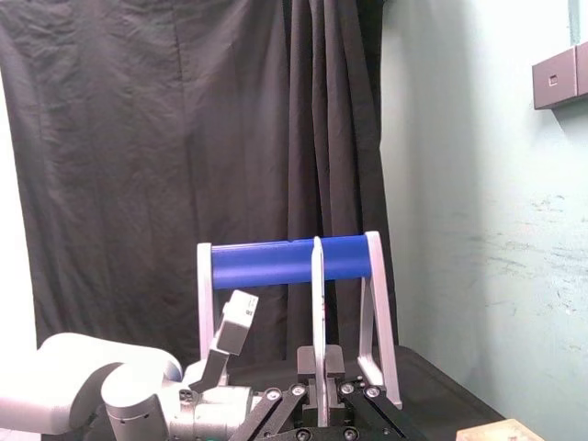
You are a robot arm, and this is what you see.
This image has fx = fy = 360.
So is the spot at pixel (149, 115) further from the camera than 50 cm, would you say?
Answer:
Yes
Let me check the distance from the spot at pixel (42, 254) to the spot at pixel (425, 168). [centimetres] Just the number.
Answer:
139.6
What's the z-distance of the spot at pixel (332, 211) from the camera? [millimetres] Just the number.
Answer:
951
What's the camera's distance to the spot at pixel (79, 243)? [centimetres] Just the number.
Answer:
130.9
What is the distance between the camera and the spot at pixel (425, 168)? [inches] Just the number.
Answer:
45.4
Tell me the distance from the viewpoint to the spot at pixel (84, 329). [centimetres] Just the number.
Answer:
132.2
